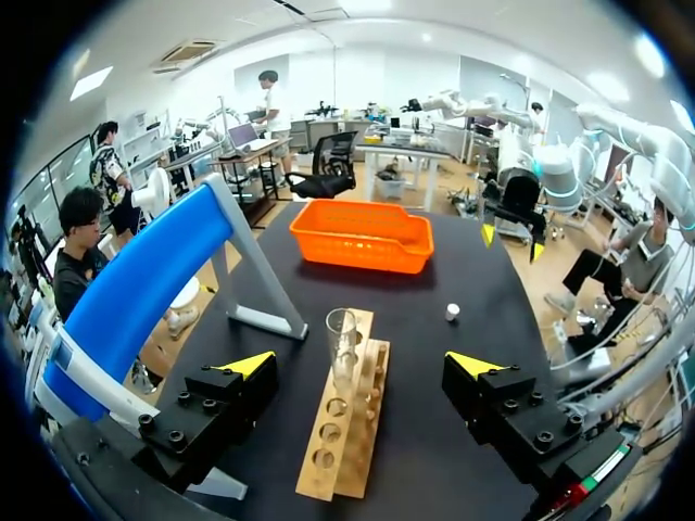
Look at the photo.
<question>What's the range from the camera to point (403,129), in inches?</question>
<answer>It's about 69.6 inches away.</answer>
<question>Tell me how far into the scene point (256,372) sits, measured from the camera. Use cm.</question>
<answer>8.1 centimetres.</answer>
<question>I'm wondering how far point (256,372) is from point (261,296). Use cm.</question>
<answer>Around 38.4 centimetres, point to point.</answer>
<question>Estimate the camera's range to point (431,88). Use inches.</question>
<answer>Close to 134.7 inches.</answer>
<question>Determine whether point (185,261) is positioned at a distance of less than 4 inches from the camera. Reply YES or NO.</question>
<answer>NO.</answer>
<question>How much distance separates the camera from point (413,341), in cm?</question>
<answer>Depth: 36.6 centimetres.</answer>
